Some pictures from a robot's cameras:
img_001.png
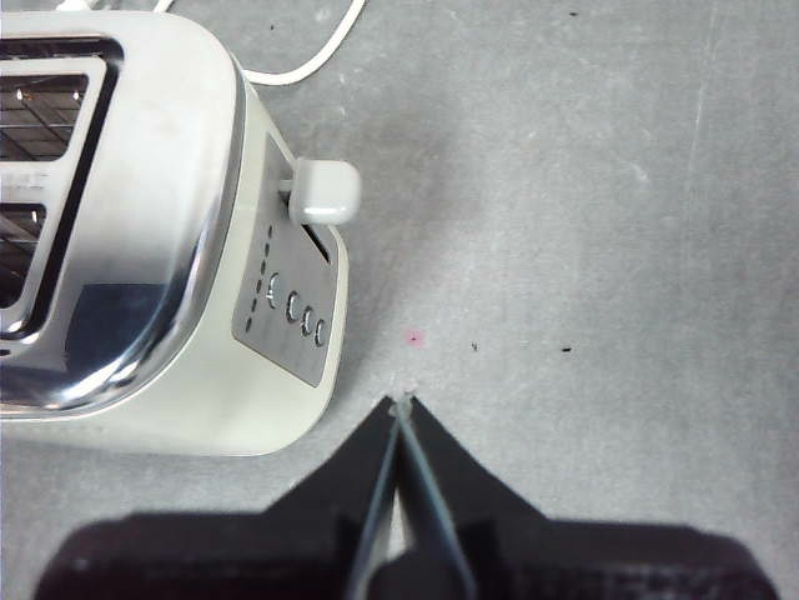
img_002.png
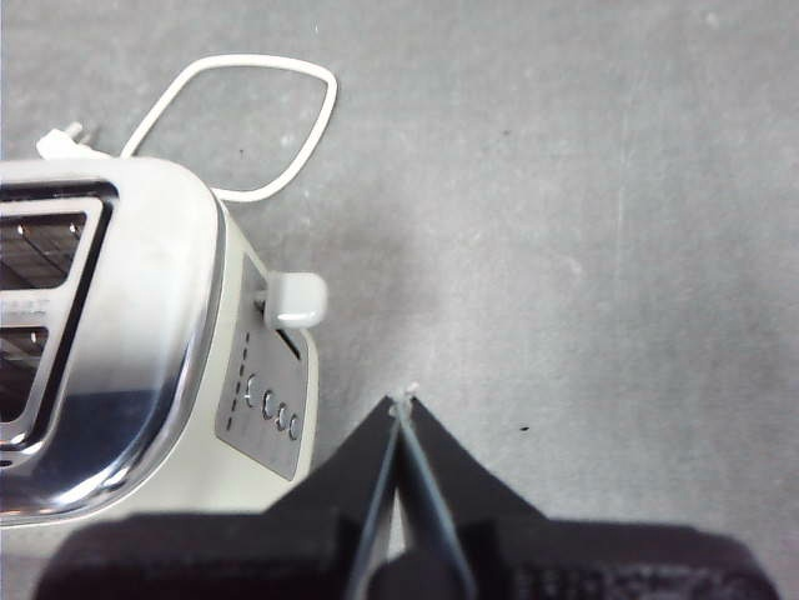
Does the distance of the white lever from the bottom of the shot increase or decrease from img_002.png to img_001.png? increase
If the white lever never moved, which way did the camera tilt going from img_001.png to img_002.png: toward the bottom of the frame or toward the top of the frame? toward the top of the frame
